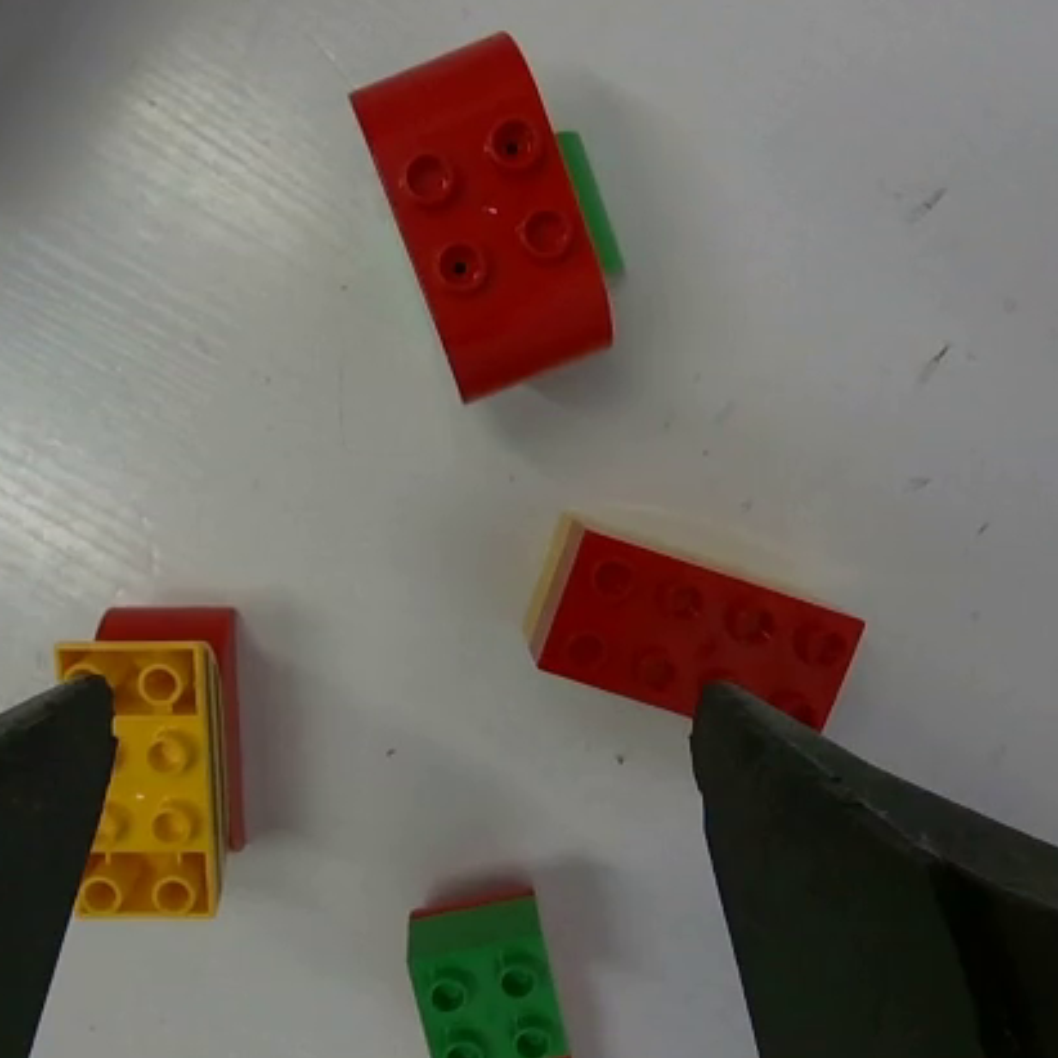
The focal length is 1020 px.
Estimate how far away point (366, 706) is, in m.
0.26
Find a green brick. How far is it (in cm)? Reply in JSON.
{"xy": [485, 994], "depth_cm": 22.7}
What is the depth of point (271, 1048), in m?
0.27
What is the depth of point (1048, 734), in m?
0.26
